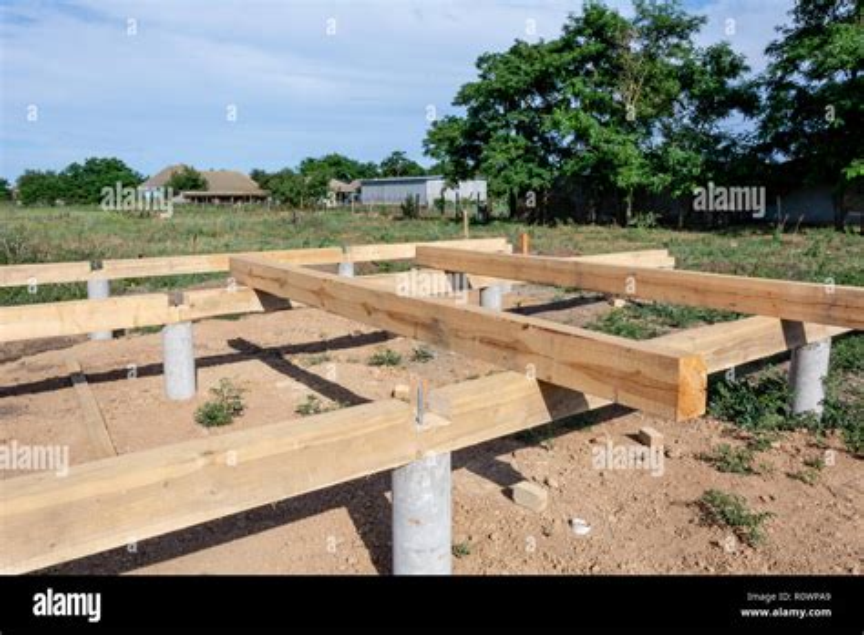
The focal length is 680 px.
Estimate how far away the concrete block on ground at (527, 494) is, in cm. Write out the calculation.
Endpoints: (509, 487), (548, 503)
True size ≈ 22.3 cm
Size in the image = √((548 - 509)² + (503 - 487)²) = 42 px
Distance from the camera = focal length × true size / size in the image = 680 × 22.3 / 42 = 361.0 cm
